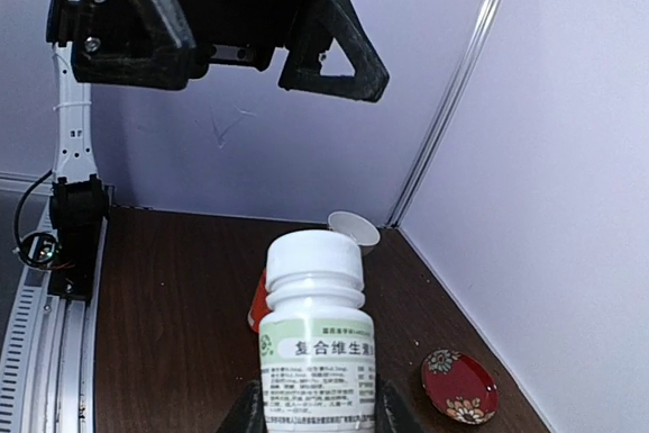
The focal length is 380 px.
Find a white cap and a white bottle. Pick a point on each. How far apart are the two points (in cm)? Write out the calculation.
White cap: at (312, 251), depth ≈ 9.0 cm
White bottle: at (317, 335), depth ≈ 7.8 cm
Offset in the image plane ≈ 1.7 cm
Depth offset = 9.0 − 7.8 = 1.2 cm
Distance = √(offset in the image plane² + depth offset²) = √(1.7² + 1.2²) = 2.1 cm
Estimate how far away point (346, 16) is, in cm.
17.5
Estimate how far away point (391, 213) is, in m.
1.050
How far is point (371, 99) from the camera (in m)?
0.169
